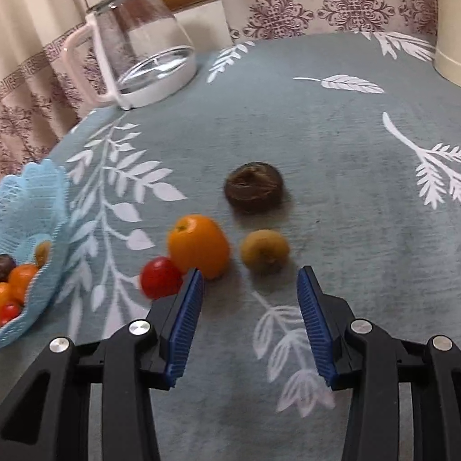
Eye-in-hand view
Operator: Reading the image line by line, starting at the top like a page of text, which of the red fruit at pixel <161, 278> or the dark brown fruit at pixel <254, 188> comes earlier? Return JSON.
Robot: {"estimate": "the dark brown fruit"}
Operator: Measuring distance in pixels from the image's bottom edge, which of the dark brown fruit at pixel <254, 188> or the red fruit at pixel <161, 278> is closer? Return JSON.
Robot: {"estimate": "the red fruit"}
Operator: Tracing a straight line with your finger from the dark brown fruit at pixel <254, 188> toward the red fruit at pixel <161, 278>, do you move right or left? Return JSON.
Robot: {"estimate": "left"}
Operator: Turn this picture upside down. Is the red fruit at pixel <161, 278> then on the right or left of the yellow-brown fruit at pixel <265, 252>? Return JSON.
Robot: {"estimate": "right"}
